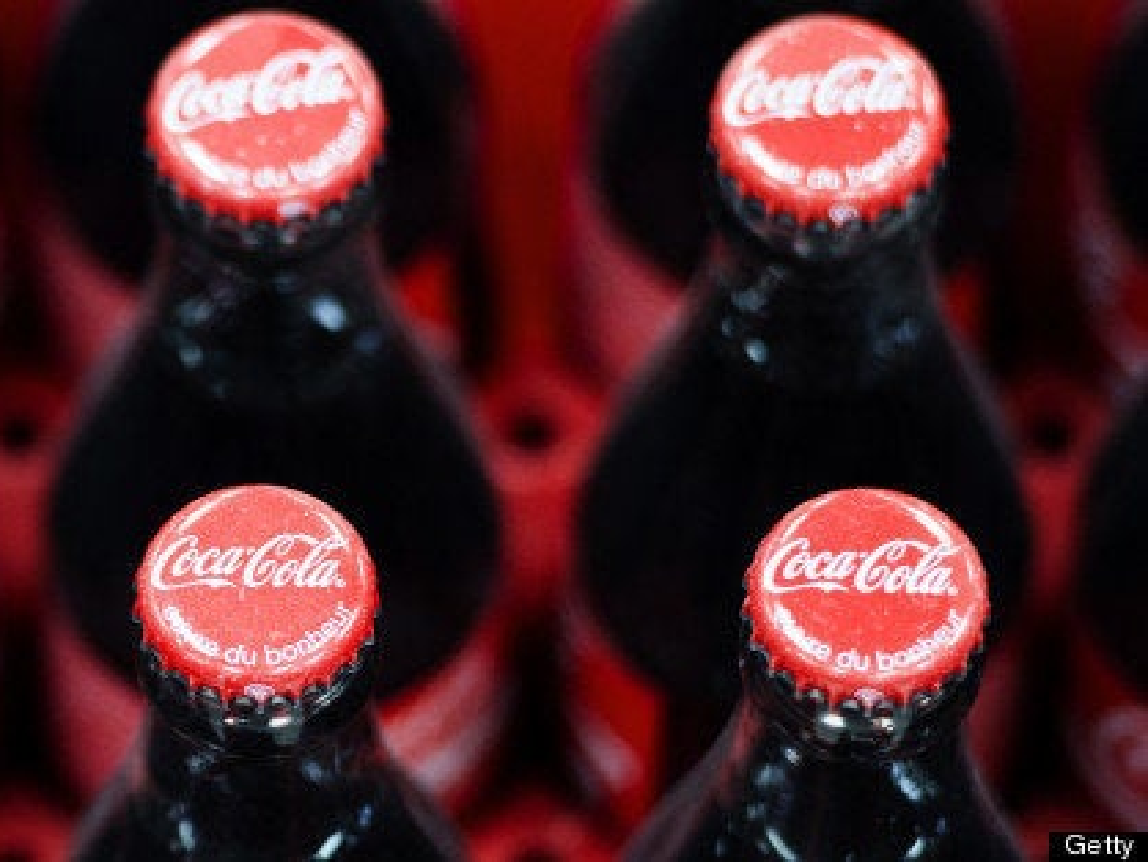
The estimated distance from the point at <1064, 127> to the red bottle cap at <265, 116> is 20.5 centimeters.
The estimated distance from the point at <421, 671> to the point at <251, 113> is 10.4 centimeters.
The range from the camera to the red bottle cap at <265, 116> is 64.8 centimeters.
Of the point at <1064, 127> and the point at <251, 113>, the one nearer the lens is the point at <251, 113>.
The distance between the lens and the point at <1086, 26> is 79.1 centimeters.
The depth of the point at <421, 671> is 71.2 centimeters.
